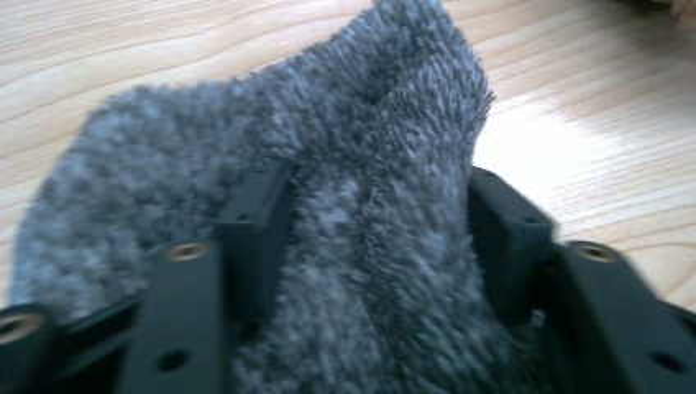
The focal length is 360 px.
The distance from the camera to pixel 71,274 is 3.2 inches.
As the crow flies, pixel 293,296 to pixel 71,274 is 2.0 inches.
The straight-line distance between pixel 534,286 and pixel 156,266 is 3.0 inches.
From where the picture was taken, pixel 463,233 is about 3.2 inches away.
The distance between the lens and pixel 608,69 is 5.6 inches.
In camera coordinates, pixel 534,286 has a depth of 2.9 inches.
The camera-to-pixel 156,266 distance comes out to 2.6 inches.
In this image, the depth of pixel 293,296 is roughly 3.3 inches.
